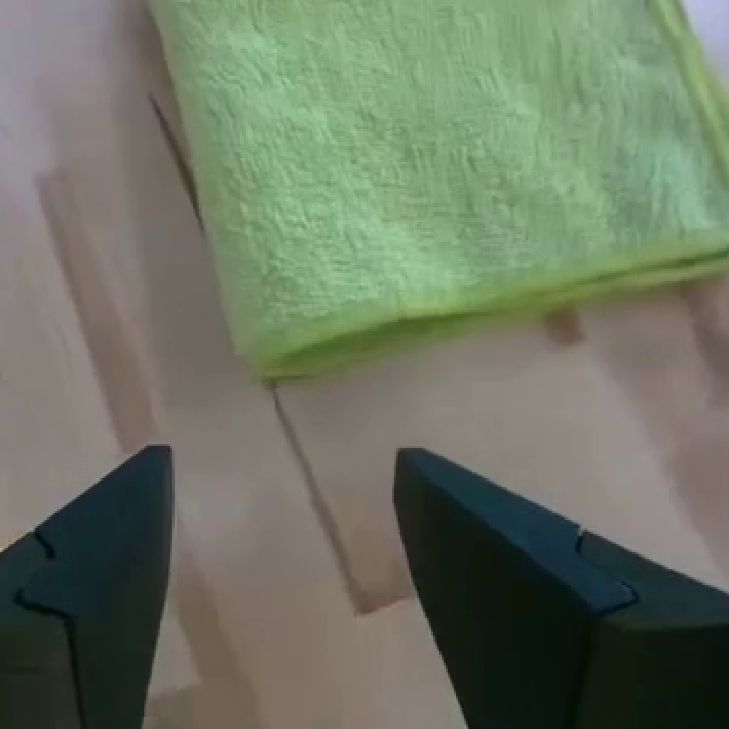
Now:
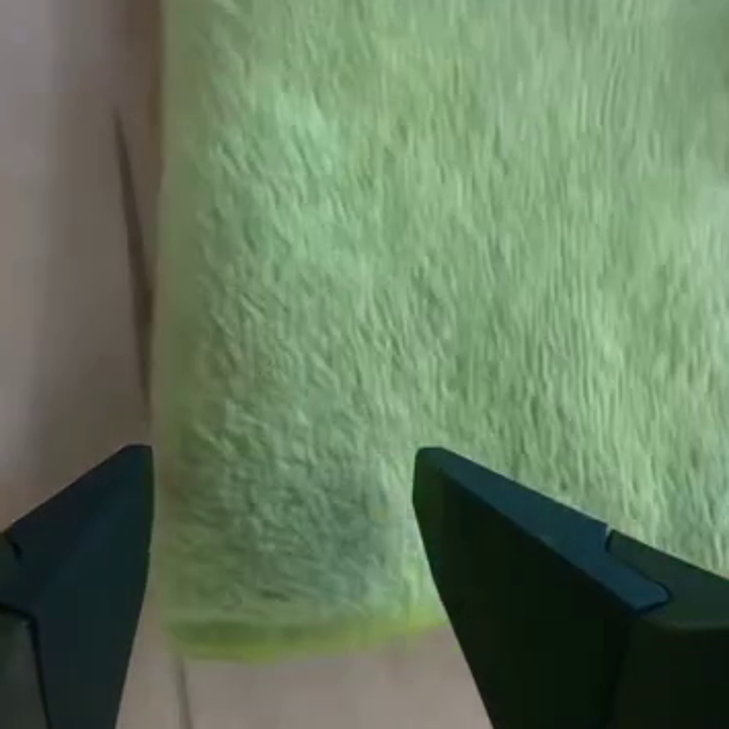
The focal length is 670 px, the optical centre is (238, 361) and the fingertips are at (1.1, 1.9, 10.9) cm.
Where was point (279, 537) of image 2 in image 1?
[292, 266]
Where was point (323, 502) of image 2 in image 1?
[318, 244]
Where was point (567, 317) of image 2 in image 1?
[481, 99]
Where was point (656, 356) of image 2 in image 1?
[566, 103]
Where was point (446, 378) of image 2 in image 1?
[397, 163]
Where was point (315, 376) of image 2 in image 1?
[295, 178]
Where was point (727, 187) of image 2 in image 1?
out of view
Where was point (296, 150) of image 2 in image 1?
[249, 61]
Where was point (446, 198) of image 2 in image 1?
[364, 58]
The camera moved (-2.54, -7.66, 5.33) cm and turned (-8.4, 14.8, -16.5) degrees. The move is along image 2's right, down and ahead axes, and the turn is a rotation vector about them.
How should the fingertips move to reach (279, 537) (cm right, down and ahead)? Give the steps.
In image 1: (292, 266)
Lens distortion: small
Without the rotation = (292, 266) rotated by (8.4, -14.8, 16.5) degrees = (159, 158)
Shift in y = 158 - 537 = -379 px
Pixels from centre = 158 - 361 = -203 px
Depth = (focal length * move down - pixels from centre * move ahead) / shift = (670 * (-7.66) - (-203) * 5.33) / (-379) = (-5132.2 - (-1081.99)) / (-379) = -4050.21 / (-379) = 10.7 cm
Right of the camera = (x - centre x) * depth / focal length = (279 - 238) * 10.7 / 670 = 0.7 cm
Down from the camera = (y - centre y) * depth / focal length = (537 - 361) * 10.7 / 670 = 2.8 cm
From the fingertips = (right, down, depth) - fingertips = (0.7, 2.8, 10.7) - (1.1, 1.9, 10.9) = (-0.4, 0.9, -0.2) cm
Would closing now pinch that exact spot? yes
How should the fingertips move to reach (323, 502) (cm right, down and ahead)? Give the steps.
In image 1: (318, 244)
Lens distortion: small
Without the rotation = (318, 244) rotated by (8.4, -14.8, 16.5) degrees = (191, 145)
Shift in y = 145 - 502 = -357 px
Pixels from centre = 145 - 361 = -216 px
Depth = (focal length * move down - pixels from centre * move ahead) / shift = (670 * (-7.66) - (-216) * 5.33) / (-357) = (-5132.2 - (-1151.28)) / (-357) = -3980.92 / (-357) = 11.2 cm
Right of the camera = (x - centre x) * depth / focal length = (323 - 238) * 11.2 / 670 = 1.4 cm
Down from the camera = (y - centre y) * depth / focal length = (502 - 361) * 11.2 / 670 = 2.4 cm
From the fingertips = (right, down, depth) - fingertips = (1.4, 2.4, 11.2) - (1.1, 1.9, 10.9) = (0.3, 0.5, 0.3) cm
Would closing now pinch that exact spot? yes
